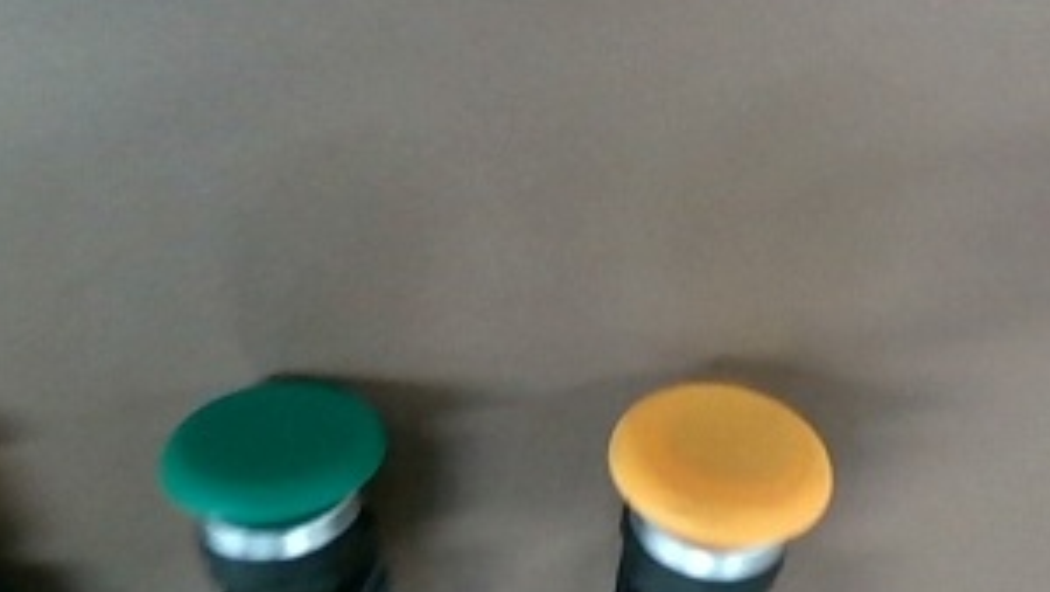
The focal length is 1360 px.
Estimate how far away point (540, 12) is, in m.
0.227
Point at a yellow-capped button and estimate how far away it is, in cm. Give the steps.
Position in the image: (719, 464)
Edge pixels: (610, 465), (831, 465)
Apparent size = 831 - 610 = 221 px
Real size: about 3.8 cm
Depth = focal length * real size / apparent size = 1360 * 3.8 / 221 = 23.4 cm
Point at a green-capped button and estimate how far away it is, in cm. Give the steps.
Position in the image: (281, 450)
Edge pixels: (162, 451), (383, 451)
Apparent size = 383 - 162 = 221 px
Real size: about 3.9 cm
Depth = focal length * real size / apparent size = 1360 * 3.9 / 221 = 24.0 cm
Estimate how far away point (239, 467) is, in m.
0.238
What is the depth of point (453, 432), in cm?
26.3
